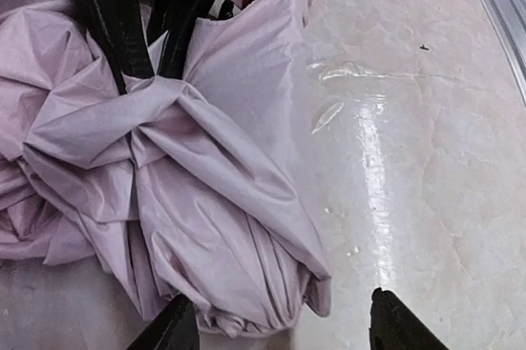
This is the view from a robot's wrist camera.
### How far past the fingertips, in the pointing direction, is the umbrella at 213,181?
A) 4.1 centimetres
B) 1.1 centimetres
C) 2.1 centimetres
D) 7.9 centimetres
C) 2.1 centimetres

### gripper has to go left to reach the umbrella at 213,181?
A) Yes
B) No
A) Yes

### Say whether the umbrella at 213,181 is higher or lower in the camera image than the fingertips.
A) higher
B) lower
A) higher

